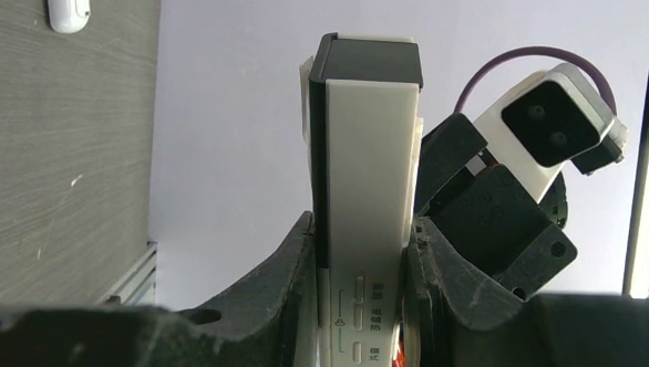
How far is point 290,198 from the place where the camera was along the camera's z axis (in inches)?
33.93

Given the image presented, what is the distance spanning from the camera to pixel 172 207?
2.786 feet

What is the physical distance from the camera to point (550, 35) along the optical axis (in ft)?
2.809

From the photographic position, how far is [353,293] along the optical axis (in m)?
0.124

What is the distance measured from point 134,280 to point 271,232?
0.756 feet

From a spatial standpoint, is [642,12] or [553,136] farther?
[642,12]

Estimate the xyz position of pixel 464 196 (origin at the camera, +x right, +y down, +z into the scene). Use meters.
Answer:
(0.070, 0.006, 0.234)

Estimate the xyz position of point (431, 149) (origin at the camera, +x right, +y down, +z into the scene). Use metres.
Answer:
(0.052, -0.016, 0.226)

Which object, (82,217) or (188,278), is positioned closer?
(82,217)

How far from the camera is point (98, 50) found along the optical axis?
53.0 centimetres

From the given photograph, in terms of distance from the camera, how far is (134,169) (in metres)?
0.703

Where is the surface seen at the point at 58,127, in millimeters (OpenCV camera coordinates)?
(-239, -51, 457)

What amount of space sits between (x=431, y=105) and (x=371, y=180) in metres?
0.790

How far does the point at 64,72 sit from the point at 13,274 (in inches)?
7.14

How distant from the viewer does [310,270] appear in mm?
109

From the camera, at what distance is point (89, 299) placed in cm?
57.2

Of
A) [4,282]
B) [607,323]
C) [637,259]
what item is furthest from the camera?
[637,259]

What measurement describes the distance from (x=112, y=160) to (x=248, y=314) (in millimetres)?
591

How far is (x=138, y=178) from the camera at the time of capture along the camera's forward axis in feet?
2.402

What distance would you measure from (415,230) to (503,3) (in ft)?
2.802

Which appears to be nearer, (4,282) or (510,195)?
(510,195)

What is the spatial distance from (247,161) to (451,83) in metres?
0.393

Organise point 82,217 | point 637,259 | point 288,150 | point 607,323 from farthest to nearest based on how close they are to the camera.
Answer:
point 637,259, point 288,150, point 82,217, point 607,323
